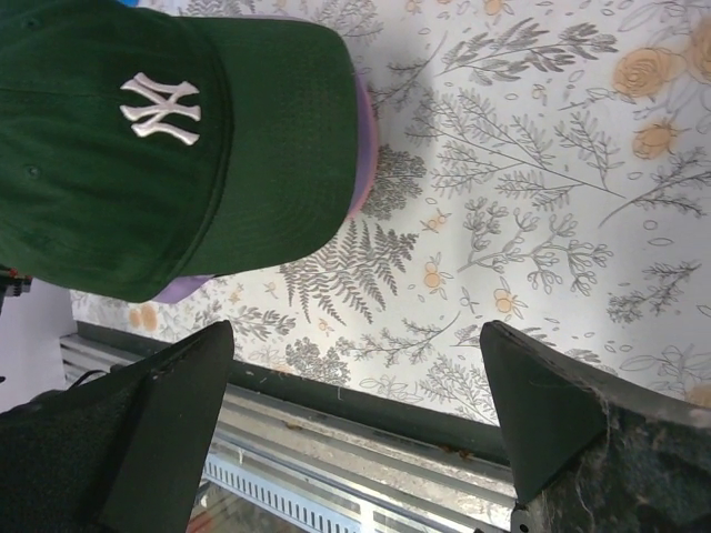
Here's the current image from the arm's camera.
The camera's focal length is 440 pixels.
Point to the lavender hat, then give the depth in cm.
(x=183, y=291), 29 centimeters
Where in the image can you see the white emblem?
(x=161, y=108)
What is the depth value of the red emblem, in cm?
No red emblem in this image.
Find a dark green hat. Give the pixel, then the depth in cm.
(x=146, y=146), 21 centimeters
